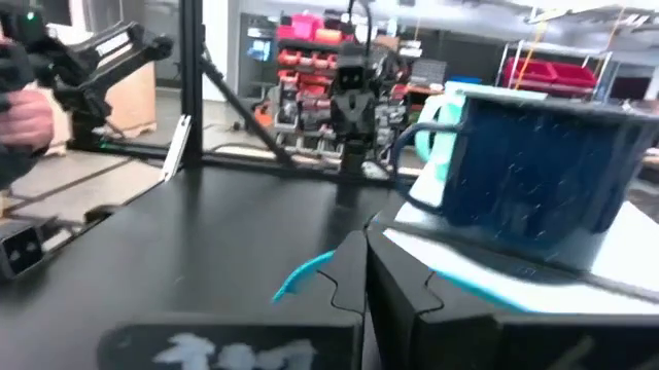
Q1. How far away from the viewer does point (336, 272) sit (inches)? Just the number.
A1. 2.9

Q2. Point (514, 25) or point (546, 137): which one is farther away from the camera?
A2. point (514, 25)

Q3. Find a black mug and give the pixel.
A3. (535, 171)

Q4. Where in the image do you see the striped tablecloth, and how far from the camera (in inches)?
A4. Not found.

